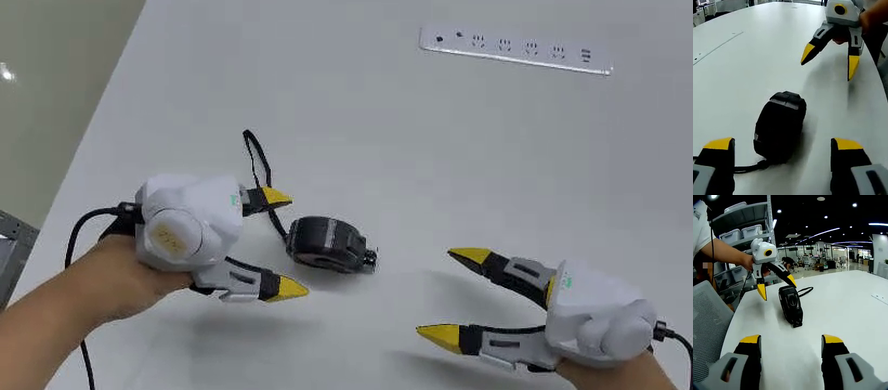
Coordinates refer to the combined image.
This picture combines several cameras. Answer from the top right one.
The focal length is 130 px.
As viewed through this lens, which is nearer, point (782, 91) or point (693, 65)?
point (782, 91)

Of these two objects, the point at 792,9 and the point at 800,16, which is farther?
the point at 792,9

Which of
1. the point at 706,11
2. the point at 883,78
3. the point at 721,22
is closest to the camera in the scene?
the point at 883,78

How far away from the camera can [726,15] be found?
849 millimetres

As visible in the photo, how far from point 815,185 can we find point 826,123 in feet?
0.354

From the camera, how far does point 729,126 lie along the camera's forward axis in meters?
0.194

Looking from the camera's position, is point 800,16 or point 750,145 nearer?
point 750,145

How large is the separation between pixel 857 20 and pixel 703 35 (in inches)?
27.37

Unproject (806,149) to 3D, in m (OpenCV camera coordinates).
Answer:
(0.024, 0.079, 0.179)

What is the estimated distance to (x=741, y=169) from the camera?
14.2 centimetres

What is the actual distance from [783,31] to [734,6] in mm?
1691

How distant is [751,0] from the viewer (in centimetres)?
300.7

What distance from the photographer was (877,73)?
1.058 ft

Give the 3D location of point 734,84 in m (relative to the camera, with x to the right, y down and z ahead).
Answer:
(-0.127, -0.027, 0.262)

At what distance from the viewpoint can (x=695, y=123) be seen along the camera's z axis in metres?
0.186

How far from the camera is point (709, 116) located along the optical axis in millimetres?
200

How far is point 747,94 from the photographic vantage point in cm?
24.5

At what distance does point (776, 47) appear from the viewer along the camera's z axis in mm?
385

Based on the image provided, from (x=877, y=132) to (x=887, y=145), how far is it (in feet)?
0.117

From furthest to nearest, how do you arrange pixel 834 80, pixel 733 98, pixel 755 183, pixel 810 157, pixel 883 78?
1. pixel 883 78
2. pixel 834 80
3. pixel 733 98
4. pixel 810 157
5. pixel 755 183

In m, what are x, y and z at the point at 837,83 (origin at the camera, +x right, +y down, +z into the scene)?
(0.111, -0.032, 0.281)

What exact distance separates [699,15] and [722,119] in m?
3.125

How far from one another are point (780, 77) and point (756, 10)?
0.986 metres
